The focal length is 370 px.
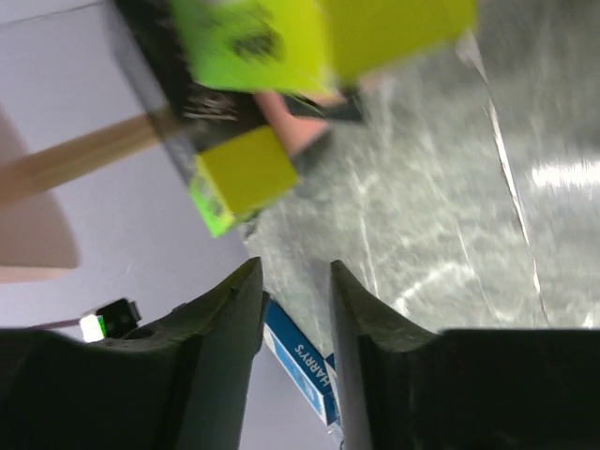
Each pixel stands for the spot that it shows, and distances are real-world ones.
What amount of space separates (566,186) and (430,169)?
64 millimetres

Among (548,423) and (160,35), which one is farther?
(160,35)

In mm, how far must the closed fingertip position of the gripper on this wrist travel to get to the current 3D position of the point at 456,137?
93

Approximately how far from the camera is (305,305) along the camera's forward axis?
0.492 m

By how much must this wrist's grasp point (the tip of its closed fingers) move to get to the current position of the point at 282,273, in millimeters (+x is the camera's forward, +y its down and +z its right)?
(360, 51, -28)

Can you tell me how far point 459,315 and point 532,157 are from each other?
0.382 ft

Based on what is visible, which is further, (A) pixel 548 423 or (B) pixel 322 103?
(B) pixel 322 103

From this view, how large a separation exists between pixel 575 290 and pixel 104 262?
59.0cm

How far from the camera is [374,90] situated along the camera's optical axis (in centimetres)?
19.3

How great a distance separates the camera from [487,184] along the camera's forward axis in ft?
0.531

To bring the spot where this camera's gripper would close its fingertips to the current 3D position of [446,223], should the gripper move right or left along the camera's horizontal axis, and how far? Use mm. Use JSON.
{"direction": "right", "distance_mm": 80}

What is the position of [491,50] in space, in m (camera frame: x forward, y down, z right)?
(0.133, -0.063, 0.068)

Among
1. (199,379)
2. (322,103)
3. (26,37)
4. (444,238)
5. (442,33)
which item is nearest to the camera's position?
(199,379)

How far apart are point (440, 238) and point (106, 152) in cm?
27.5

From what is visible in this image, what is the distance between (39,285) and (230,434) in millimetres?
570

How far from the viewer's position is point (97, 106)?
55.1 centimetres

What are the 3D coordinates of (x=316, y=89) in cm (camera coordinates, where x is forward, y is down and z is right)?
(9.1, -3.3, 0.2)

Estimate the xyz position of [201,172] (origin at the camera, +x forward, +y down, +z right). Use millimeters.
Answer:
(250, -35, -72)

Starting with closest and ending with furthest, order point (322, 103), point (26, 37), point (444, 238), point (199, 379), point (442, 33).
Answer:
1. point (199, 379)
2. point (442, 33)
3. point (322, 103)
4. point (444, 238)
5. point (26, 37)

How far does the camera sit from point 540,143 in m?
0.134

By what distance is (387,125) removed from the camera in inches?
7.79

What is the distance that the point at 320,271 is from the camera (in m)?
0.387

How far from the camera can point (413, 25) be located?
3.56 inches

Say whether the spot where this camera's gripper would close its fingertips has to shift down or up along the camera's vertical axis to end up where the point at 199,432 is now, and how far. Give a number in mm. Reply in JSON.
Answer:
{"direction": "down", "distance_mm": 24}

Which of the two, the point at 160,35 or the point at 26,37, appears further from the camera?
the point at 26,37

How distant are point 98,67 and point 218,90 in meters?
0.427

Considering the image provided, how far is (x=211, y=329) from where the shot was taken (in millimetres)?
78
